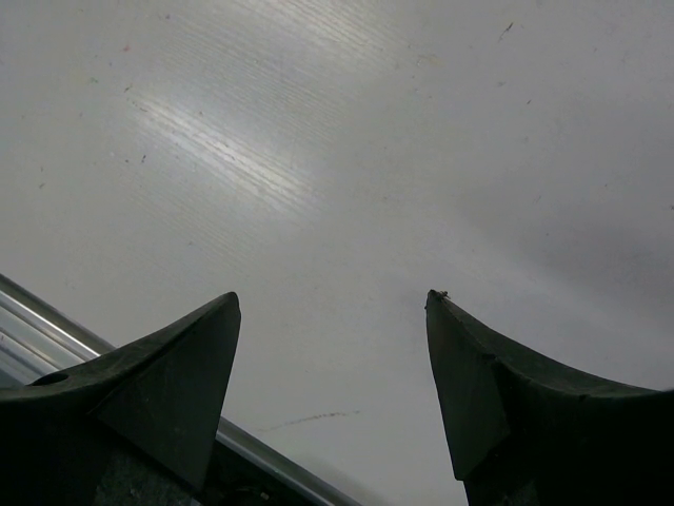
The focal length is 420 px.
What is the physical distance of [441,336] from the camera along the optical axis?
123 mm

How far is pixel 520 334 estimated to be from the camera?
288 millimetres

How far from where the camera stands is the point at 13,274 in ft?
1.275

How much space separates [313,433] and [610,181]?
295 millimetres

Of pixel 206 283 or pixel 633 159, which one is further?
pixel 206 283

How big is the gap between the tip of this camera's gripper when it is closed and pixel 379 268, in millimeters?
153

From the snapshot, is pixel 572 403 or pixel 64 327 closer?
pixel 572 403

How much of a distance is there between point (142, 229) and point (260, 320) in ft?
0.405

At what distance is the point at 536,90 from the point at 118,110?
11.72 inches

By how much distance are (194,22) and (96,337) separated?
29.1 cm

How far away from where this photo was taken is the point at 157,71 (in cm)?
29.9

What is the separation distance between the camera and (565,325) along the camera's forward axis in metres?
0.279

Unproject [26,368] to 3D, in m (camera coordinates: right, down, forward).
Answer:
(-0.323, 0.119, 0.415)

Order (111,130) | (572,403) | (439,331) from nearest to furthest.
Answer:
(572,403) < (439,331) < (111,130)

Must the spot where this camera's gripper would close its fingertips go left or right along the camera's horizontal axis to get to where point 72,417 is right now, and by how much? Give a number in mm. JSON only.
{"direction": "left", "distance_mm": 35}

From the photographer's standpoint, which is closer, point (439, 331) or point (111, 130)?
point (439, 331)

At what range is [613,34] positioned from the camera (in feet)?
0.748

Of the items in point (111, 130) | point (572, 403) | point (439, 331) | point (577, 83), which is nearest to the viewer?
point (572, 403)

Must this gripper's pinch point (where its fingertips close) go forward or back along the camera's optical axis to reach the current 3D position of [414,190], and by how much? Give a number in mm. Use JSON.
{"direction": "forward", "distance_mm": 129}

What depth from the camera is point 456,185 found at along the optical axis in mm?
271

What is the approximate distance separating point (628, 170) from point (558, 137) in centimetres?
4.5

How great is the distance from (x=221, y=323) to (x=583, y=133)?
0.234 m

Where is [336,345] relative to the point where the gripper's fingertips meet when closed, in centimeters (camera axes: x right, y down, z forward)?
(-0.2, 5.6, 17.7)

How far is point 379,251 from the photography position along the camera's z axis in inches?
11.65

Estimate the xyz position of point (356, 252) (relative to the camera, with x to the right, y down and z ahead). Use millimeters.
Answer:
(8, 1, 300)

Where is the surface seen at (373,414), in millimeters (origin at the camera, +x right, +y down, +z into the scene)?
(23, 134, 336)

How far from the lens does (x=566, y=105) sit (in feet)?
0.798
